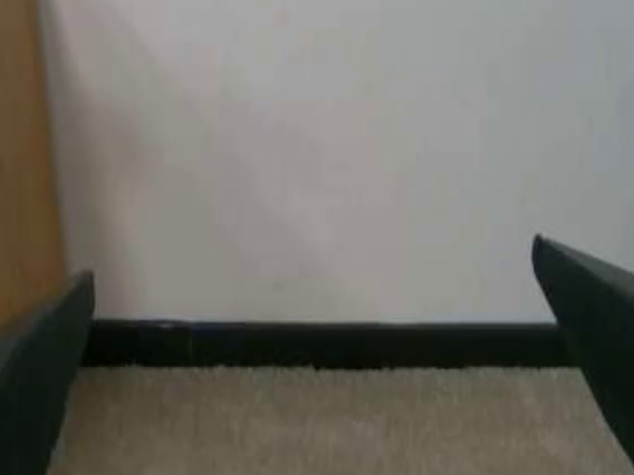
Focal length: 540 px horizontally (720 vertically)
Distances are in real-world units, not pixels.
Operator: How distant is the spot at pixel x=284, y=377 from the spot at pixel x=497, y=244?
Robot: ~329mm
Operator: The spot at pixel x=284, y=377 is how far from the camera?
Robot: It's roughly 776mm from the lens.
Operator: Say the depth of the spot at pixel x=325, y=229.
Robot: 744mm, roughly.
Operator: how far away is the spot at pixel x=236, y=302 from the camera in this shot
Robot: It's roughly 777mm from the lens.
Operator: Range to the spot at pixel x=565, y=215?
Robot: 765mm.
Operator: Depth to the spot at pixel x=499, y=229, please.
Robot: That's 765mm.
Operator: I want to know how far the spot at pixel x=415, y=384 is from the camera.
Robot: Somewhere near 799mm.
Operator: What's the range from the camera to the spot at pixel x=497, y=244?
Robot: Estimated at 774mm.
